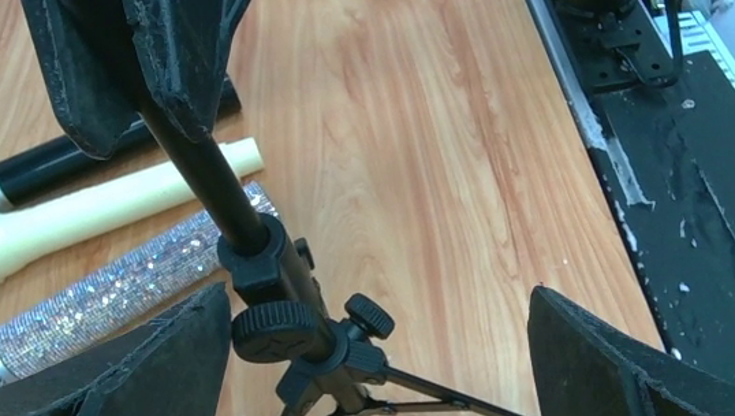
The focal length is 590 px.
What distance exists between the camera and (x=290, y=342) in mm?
160

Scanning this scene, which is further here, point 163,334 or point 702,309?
point 702,309

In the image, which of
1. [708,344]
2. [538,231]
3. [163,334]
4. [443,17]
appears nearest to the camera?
[163,334]

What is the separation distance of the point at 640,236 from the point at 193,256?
0.289 meters

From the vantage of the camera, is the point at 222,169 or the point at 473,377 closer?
the point at 222,169

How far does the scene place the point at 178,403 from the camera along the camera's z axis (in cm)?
10.9

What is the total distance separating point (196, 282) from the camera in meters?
0.395

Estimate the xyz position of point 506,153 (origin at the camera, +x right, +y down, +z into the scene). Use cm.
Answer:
(10.2, -3.9, 43.1)

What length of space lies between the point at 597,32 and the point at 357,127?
209 mm

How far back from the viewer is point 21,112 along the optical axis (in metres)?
0.527

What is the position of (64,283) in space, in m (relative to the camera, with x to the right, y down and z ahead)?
(-0.213, 0.054, 0.417)

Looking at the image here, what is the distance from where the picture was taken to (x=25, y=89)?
545 millimetres

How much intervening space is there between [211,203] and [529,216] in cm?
30.2

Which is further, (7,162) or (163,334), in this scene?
(7,162)

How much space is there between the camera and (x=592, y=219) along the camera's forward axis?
0.390 metres

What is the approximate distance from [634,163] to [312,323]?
0.327 meters

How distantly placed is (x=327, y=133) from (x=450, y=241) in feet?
0.452

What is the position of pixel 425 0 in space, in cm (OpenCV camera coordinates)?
(5.3, -18.8, 54.2)

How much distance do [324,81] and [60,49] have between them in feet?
1.344

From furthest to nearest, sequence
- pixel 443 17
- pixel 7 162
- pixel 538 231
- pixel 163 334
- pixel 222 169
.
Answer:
pixel 443 17 > pixel 7 162 > pixel 538 231 > pixel 222 169 > pixel 163 334

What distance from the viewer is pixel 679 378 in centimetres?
8.8

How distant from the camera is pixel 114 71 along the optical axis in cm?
10.3

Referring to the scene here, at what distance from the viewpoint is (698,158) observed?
0.400 metres
